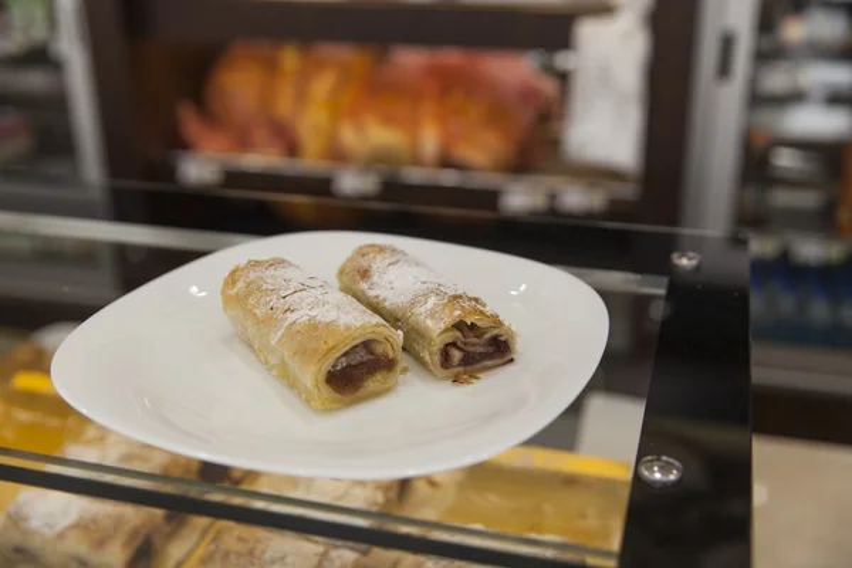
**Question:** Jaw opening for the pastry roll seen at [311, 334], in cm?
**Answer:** ~5 centimetres.

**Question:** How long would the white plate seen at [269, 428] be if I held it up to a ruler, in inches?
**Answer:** ~10 inches.

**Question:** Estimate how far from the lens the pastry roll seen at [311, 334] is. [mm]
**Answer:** ~632 millimetres.

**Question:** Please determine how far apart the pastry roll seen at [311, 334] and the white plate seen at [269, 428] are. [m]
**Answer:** ~0.05 metres.

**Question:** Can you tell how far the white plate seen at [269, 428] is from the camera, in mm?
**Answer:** ~600 millimetres.

